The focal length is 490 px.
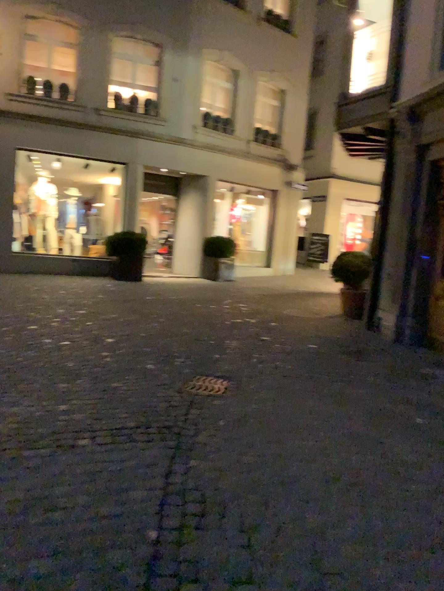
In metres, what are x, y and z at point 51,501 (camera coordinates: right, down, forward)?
(-0.80, 1.00, 2.31)

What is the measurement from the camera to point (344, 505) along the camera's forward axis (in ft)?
8.13

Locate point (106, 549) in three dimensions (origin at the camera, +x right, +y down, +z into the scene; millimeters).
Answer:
(-474, 1076, 2025)

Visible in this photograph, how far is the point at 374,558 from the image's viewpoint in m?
2.07

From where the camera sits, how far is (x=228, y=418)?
3.61 m

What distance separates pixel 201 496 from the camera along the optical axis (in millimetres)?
2496

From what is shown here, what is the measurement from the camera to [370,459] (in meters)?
3.02

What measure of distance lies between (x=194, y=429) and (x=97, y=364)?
5.22 ft

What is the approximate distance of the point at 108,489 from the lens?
2477 mm

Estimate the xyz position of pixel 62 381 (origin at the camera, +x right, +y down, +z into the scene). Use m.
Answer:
(-1.30, 0.75, 4.01)

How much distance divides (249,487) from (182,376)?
2.03m

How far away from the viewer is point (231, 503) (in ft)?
8.02

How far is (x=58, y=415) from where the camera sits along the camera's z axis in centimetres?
333

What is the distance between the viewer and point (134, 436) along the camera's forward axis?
3.14 meters

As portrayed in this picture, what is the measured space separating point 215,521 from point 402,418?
2051mm

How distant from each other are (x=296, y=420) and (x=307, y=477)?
874 mm
